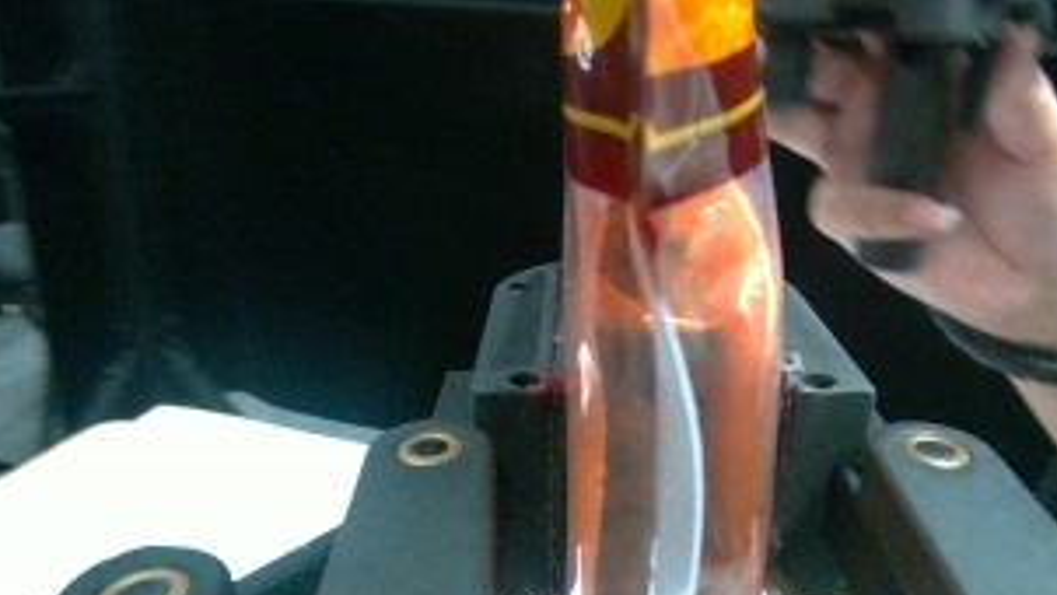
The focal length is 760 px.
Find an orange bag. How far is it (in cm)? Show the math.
Position in the image: (673, 274)
Edges: (564, 305), (778, 303)
Apparent span = √((778 - 564)² + (305 - 303)²) = 214 px
Real span ≈ 2.1 cm
Depth = focal length × real span / apparent span = 760 × 2.1 / 214 = 7.5 cm
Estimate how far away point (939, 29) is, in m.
0.174
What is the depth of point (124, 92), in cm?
128.7
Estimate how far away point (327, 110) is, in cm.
123.9
